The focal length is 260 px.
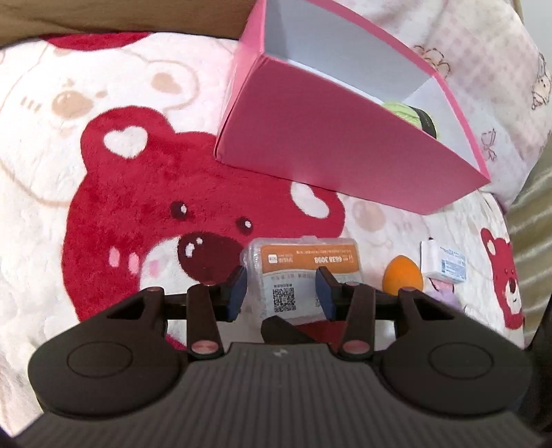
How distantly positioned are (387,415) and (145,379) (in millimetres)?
54

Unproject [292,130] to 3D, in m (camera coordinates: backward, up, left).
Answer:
(-0.169, 0.056, -0.010)

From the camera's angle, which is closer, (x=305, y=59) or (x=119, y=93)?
(x=119, y=93)

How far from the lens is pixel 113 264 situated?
0.450 feet

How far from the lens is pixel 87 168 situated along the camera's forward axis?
0.504 ft

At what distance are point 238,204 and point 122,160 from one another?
3.89 inches

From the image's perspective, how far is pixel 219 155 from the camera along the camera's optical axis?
7.72 inches

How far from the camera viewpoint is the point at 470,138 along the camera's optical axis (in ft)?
0.83

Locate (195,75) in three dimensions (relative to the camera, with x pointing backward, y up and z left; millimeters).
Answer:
(-232, 144, 87)

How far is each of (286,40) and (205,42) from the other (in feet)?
0.34

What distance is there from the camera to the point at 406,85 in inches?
13.27

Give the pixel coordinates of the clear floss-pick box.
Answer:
[303,272]

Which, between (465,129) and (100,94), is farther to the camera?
(465,129)

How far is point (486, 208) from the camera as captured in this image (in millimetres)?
423

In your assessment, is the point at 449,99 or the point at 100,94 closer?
the point at 100,94

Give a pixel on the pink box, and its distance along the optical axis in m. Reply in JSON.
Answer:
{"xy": [330, 138], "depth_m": 0.176}

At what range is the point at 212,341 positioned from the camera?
63mm

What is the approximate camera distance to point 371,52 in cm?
29.0

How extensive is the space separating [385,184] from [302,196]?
0.271 feet
